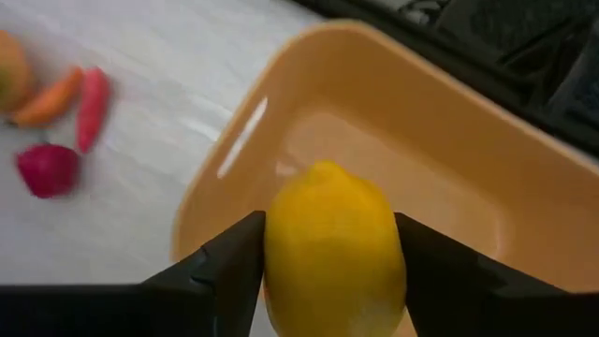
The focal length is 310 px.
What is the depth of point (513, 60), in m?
0.229
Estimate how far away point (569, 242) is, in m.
0.180
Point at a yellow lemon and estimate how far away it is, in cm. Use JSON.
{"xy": [335, 267], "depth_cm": 8.3}
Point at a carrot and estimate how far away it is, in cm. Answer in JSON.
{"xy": [47, 107], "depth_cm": 19.7}
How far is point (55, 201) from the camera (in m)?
0.204
